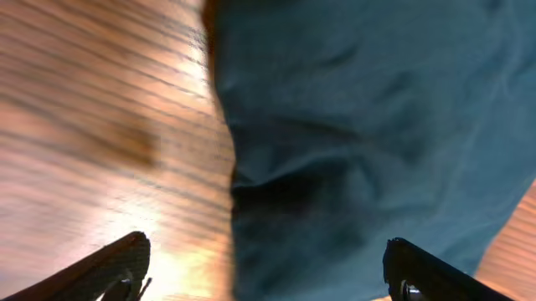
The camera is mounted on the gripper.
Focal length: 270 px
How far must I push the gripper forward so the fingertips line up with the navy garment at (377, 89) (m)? 0.044 metres
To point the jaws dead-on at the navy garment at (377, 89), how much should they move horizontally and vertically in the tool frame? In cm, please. 4.6 centimetres to the right / 4.5 centimetres up
